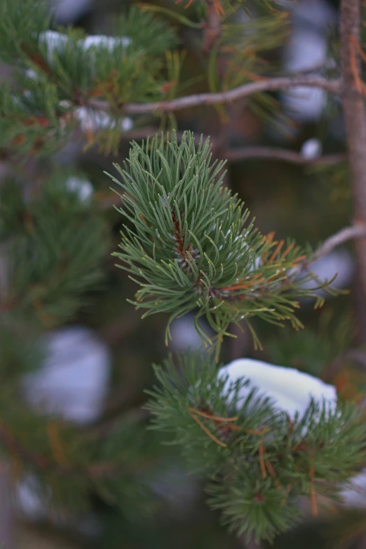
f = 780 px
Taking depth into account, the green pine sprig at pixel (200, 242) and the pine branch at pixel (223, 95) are 8in apart.
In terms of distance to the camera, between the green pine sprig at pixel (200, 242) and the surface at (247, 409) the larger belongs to the surface at (247, 409).
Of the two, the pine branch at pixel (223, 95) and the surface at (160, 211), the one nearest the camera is the surface at (160, 211).
